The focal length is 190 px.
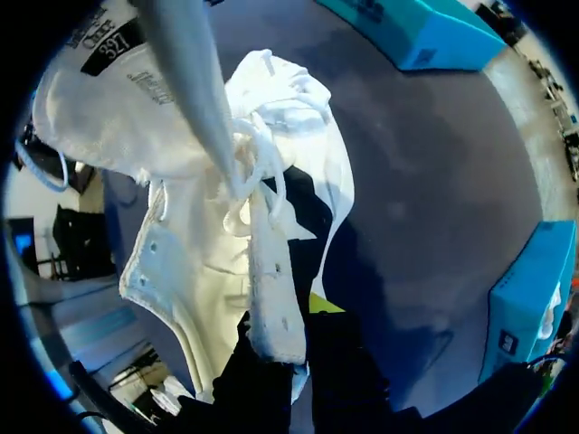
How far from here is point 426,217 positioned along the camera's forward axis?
20.6 centimetres

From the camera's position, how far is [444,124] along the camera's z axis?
7.89 inches

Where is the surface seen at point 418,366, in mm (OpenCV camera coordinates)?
(195, 242, 204)

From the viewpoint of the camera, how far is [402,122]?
0.207 m

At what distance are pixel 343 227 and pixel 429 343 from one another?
23.9 cm

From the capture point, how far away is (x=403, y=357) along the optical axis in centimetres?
20.7

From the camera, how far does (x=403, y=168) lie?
20.8 cm

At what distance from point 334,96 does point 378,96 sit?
0.065 m

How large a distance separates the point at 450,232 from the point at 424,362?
22.0 centimetres

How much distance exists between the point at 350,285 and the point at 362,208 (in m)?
0.092

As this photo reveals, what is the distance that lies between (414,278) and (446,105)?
10.95 inches

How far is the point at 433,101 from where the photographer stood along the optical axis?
0.658ft

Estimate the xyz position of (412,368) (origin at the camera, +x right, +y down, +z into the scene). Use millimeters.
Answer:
(184, 242, 205)

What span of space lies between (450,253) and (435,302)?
0.072 metres

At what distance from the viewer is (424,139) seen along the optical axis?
0.205m

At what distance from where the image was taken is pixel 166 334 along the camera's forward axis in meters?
0.236

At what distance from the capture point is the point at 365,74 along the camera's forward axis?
21.0 cm

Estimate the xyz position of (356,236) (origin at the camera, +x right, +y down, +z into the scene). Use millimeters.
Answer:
(64, 16, 214)
